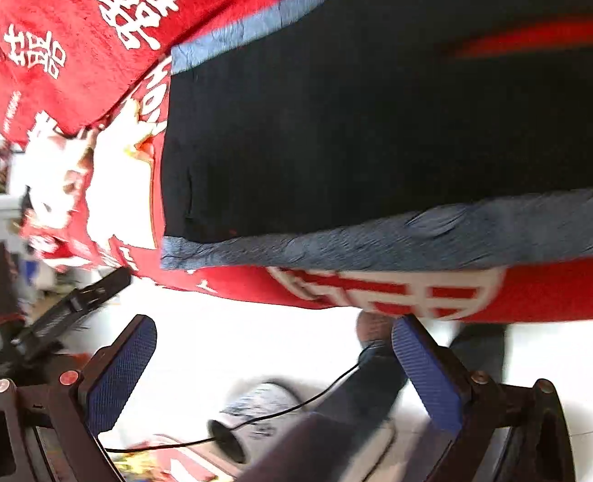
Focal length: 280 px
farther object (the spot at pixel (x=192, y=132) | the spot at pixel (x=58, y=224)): the spot at pixel (x=58, y=224)
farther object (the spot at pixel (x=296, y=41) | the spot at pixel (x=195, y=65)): the spot at pixel (x=195, y=65)
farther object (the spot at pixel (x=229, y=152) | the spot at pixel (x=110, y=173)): the spot at pixel (x=110, y=173)
